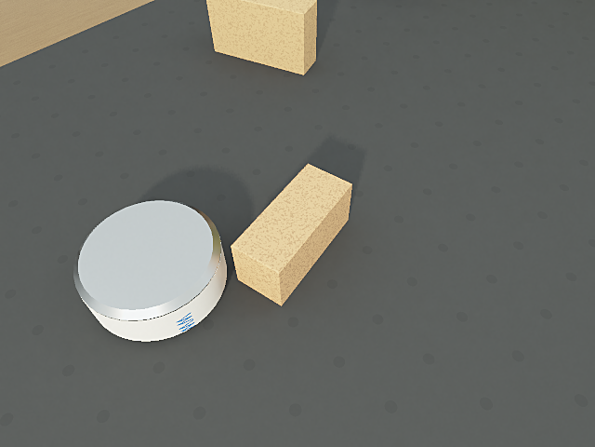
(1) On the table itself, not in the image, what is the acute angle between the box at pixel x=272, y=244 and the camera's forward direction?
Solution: 35 degrees
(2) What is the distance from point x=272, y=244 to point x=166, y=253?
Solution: 6.2 cm
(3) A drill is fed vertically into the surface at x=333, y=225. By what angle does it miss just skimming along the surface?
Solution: 0 degrees
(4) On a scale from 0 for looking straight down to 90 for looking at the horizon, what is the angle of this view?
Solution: 39 degrees
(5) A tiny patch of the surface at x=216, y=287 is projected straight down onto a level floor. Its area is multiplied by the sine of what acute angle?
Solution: 0 degrees
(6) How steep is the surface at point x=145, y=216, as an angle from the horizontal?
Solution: 0 degrees
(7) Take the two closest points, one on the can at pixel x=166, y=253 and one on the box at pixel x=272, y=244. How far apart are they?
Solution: 0.7 cm
